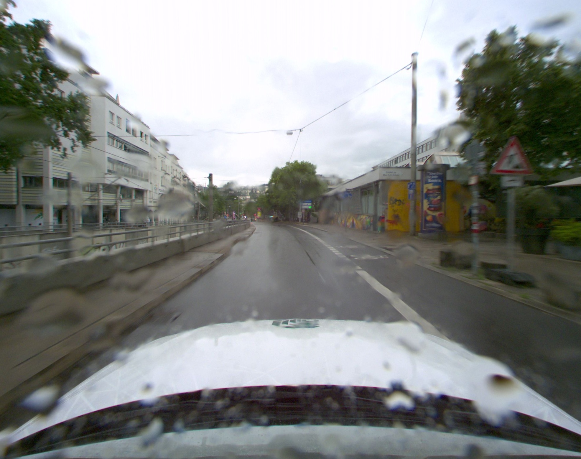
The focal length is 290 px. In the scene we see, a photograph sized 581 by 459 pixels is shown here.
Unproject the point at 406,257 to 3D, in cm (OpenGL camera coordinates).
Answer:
(388, -89, -960)

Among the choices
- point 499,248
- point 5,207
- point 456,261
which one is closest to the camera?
point 456,261

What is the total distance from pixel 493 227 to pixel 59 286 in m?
24.1

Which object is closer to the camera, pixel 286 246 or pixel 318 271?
pixel 318 271

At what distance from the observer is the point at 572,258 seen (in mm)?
8523

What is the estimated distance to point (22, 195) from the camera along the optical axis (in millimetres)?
29485

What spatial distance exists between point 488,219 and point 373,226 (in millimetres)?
7938

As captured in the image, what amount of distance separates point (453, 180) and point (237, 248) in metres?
15.7

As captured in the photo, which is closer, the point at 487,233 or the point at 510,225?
the point at 487,233

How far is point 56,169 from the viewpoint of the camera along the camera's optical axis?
30.8m

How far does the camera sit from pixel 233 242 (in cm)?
1468

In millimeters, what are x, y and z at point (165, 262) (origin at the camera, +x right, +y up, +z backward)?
(-3797, -979, -8816)

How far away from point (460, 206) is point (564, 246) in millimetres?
12043

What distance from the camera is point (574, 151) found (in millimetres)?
14330

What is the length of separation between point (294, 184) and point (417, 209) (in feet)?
137

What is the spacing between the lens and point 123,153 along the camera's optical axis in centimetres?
4193

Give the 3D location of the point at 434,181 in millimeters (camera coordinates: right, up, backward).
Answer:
(7933, 2638, -15565)

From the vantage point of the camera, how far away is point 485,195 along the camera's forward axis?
20.2 metres

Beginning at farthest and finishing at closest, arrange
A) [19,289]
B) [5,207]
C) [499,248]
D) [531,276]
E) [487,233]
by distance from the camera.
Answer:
[5,207], [487,233], [499,248], [531,276], [19,289]

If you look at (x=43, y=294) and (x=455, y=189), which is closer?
(x=43, y=294)

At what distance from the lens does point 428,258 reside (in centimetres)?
903

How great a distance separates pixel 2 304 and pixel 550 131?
23.3 m

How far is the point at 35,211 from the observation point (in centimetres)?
3164
